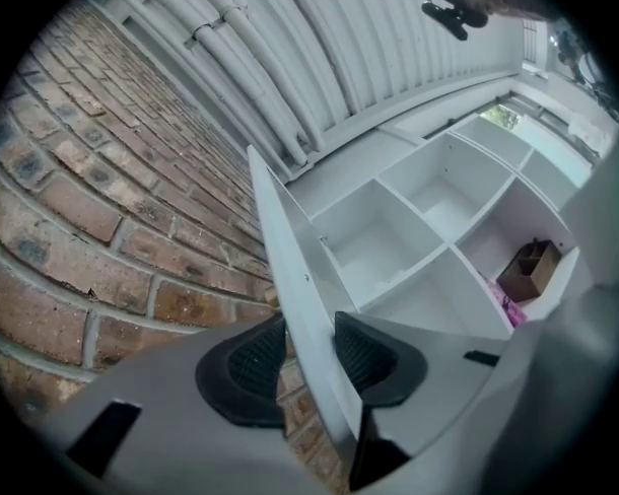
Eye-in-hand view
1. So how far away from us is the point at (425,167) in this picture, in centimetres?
50.6 centimetres.
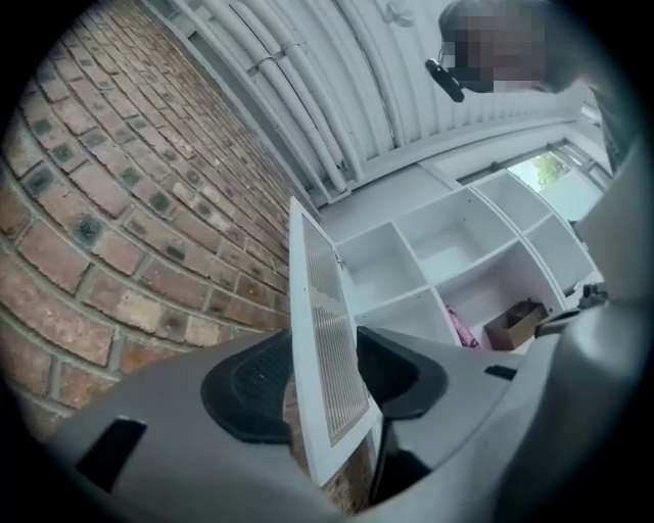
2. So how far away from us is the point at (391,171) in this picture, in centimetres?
123.3 centimetres.
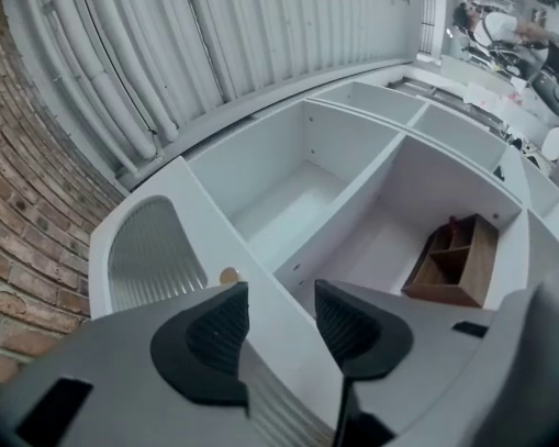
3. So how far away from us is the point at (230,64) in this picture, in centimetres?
90.8 centimetres.
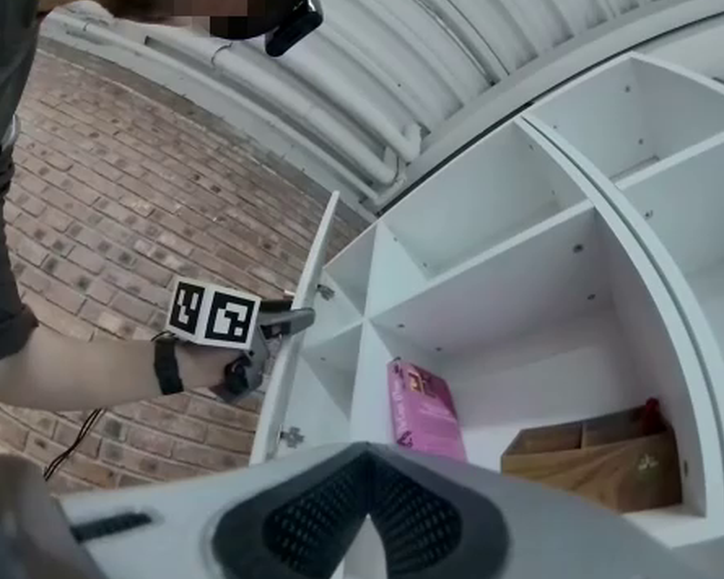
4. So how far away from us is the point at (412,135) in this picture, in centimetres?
118.8 centimetres.
